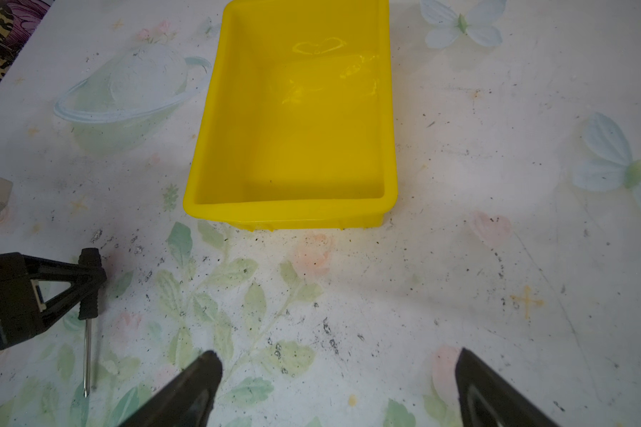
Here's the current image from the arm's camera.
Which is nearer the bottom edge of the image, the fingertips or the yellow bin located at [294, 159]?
The fingertips.
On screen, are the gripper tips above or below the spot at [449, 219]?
Below.
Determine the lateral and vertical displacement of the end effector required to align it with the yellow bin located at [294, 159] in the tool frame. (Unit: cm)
4.7 cm left, 2.4 cm up.
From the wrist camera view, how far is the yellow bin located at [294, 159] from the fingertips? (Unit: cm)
22.9 cm.
